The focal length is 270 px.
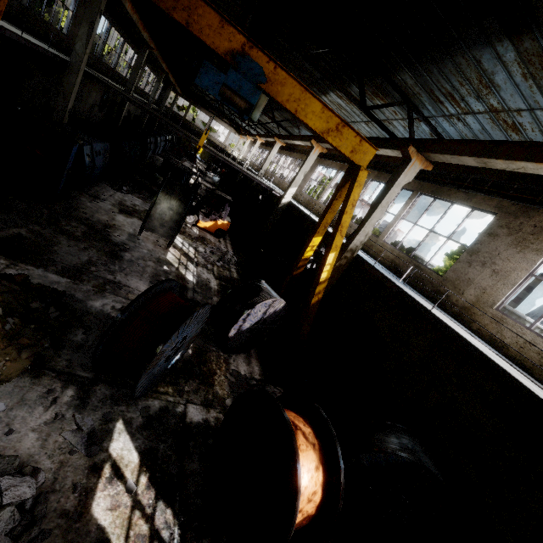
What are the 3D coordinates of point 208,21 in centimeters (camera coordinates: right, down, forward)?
(-146, -576, 625)

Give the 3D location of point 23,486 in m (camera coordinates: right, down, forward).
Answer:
(-2.95, 2.56, 3.23)

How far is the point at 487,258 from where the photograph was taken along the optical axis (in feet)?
28.4

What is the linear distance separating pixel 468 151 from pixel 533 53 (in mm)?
2049

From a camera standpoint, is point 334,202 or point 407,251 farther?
point 407,251

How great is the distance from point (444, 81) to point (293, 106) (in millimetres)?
4673

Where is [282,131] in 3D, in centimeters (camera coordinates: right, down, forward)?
(133, -1623, 3156)

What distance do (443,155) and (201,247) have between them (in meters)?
10.4

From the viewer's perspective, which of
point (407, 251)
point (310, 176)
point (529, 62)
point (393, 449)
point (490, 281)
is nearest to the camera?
point (393, 449)

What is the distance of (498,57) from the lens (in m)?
6.22

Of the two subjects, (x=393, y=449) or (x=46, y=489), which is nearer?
(x=46, y=489)

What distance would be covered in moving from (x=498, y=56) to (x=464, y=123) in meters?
3.28

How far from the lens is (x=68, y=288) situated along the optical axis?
6477 mm

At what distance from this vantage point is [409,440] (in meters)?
5.16

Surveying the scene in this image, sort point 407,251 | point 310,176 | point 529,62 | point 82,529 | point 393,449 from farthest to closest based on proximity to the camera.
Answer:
point 407,251 → point 310,176 → point 529,62 → point 393,449 → point 82,529

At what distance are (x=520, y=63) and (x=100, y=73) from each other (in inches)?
1113

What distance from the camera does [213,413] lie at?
18.9 feet

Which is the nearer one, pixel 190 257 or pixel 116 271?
pixel 116 271

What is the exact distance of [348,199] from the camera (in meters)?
8.42

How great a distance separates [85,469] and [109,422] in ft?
2.39

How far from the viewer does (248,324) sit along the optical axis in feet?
24.0

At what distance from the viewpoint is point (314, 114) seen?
761 centimetres

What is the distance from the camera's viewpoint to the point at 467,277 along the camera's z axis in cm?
894
